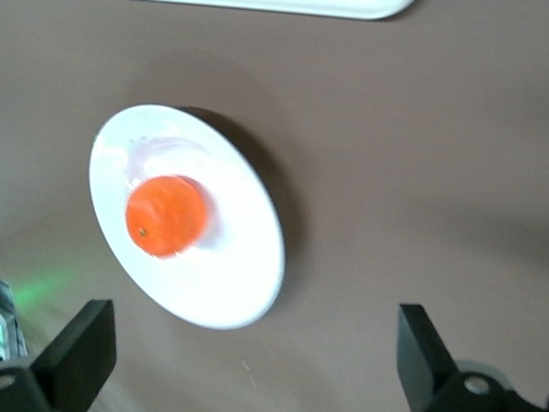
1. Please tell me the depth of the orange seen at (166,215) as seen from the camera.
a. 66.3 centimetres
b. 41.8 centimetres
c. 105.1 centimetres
b.
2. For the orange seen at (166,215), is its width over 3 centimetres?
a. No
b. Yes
b.
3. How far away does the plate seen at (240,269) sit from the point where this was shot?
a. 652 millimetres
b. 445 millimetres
b.
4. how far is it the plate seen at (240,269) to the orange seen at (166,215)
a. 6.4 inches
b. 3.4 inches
b.
